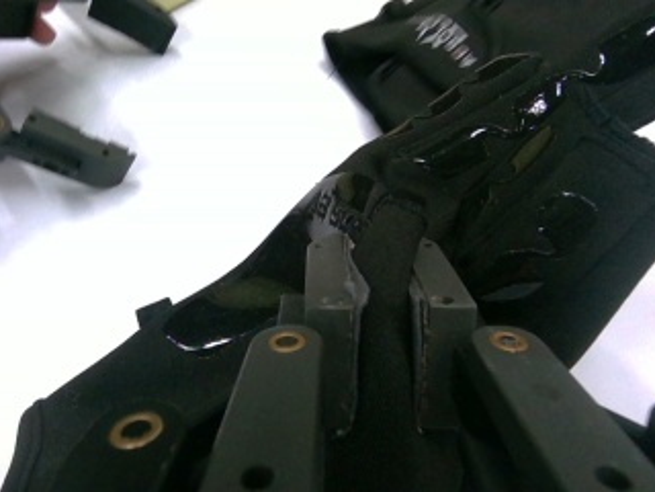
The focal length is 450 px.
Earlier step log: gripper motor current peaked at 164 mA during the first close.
Operator: does the black glove seen at (533, 206) exceed 4.4 centimeters in distance from the camera
Robot: Yep
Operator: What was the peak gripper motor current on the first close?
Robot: It peaked at 164 mA.
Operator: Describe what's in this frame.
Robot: A robot gripper's two dark jaws are over a black glove with glossy patches on a white surface, with another black fabric item behind it and parts of other grippers at the upper left.
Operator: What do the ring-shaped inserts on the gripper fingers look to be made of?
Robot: Brass-coloured metal
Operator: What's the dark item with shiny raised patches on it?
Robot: A black glove
Operator: Who's farther from the camera here, the surface at (320, 146) or the surface at (549, 292)?
Robot: The surface at (320, 146)
